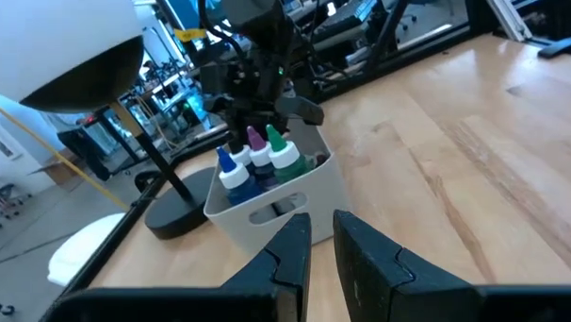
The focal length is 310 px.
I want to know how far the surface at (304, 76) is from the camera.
66.4cm

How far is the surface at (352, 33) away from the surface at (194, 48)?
66.4cm

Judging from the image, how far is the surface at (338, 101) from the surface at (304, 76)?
10.0cm

